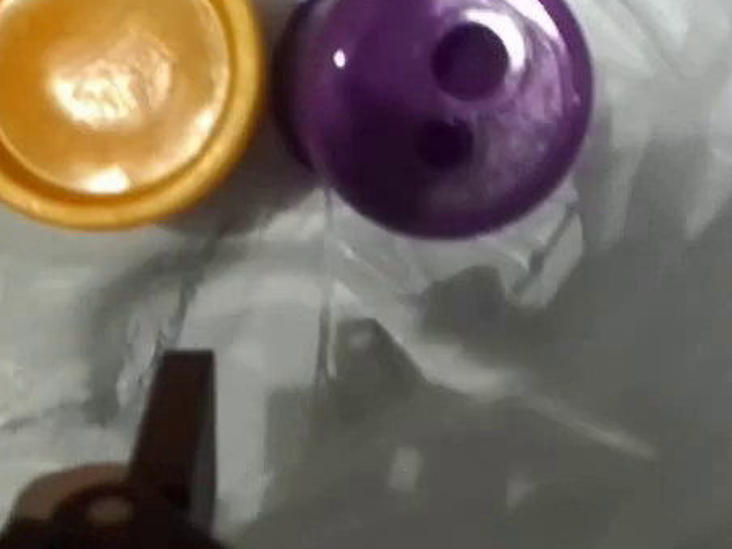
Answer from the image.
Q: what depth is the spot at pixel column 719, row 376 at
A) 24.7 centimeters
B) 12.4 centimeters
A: A
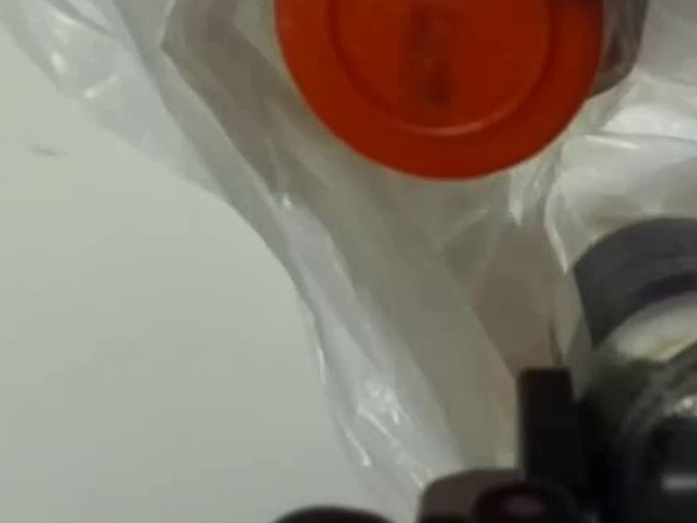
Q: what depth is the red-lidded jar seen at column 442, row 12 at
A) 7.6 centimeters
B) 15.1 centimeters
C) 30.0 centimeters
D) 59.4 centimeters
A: B
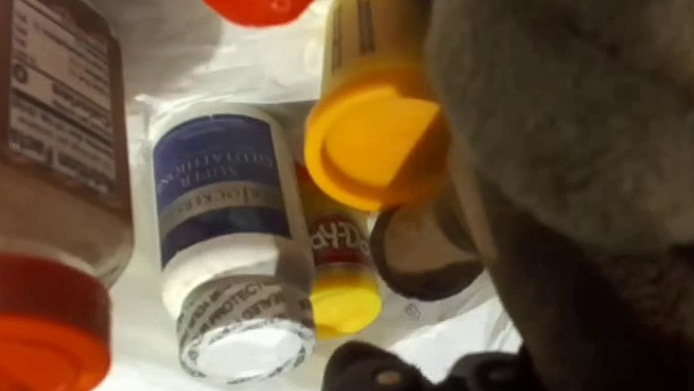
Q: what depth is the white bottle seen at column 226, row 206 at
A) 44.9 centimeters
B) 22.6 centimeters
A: B
